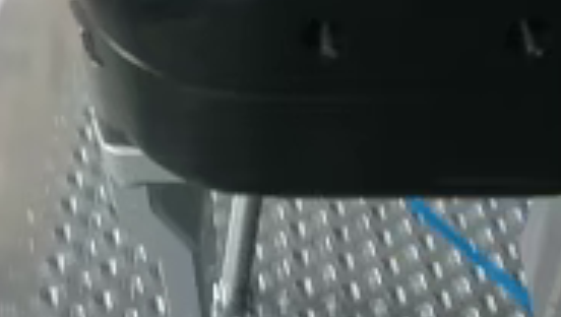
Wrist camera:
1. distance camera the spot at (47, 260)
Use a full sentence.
The camera sees the spot at (47, 260) at a depth of 37 cm.
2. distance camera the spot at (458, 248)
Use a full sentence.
The camera sees the spot at (458, 248) at a depth of 42 cm.
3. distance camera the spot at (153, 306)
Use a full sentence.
The camera sees the spot at (153, 306) at a depth of 36 cm.
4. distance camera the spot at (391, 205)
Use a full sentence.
The camera sees the spot at (391, 205) at a depth of 44 cm.
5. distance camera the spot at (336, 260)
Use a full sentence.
The camera sees the spot at (336, 260) at a depth of 40 cm.
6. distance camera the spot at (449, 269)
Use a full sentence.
The camera sees the spot at (449, 269) at a depth of 41 cm.
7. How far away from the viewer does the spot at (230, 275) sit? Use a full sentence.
The estimated depth of the spot at (230, 275) from the camera is 36 cm.
